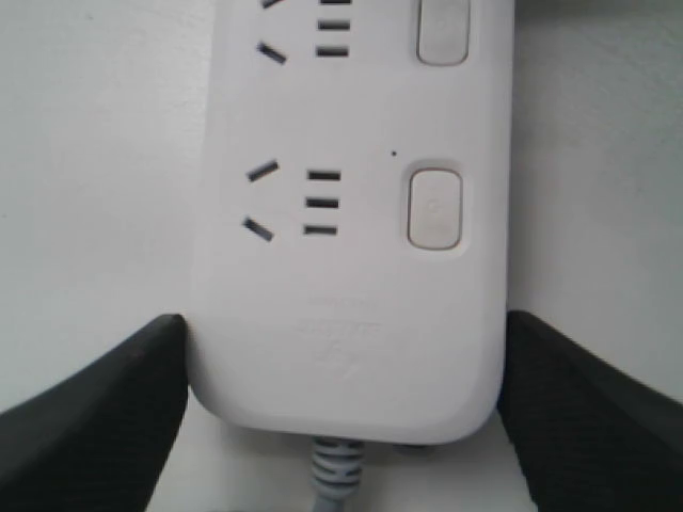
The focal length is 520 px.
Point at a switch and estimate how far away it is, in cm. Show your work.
Position in the image: (434, 187)
Endpoints: (435, 169), (435, 249)
Span in pixels = 249 - 169 = 80 px
Actual span ≈ 1.8 cm
Depth = focal length · actual span / span in pixels = 520 · 1.8 / 80 = 11.7 cm
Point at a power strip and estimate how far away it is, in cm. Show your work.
Position in the image: (347, 315)
Endpoints: (198, 214), (505, 223)
Span in pixels = √((505 - 198)² + (223 - 214)²) = 307 px
Actual span ≈ 6.8 cm
Depth = focal length · actual span / span in pixels = 520 · 6.8 / 307 = 11.5 cm
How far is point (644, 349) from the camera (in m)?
0.131
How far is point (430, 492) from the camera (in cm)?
13.2
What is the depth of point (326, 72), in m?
0.121
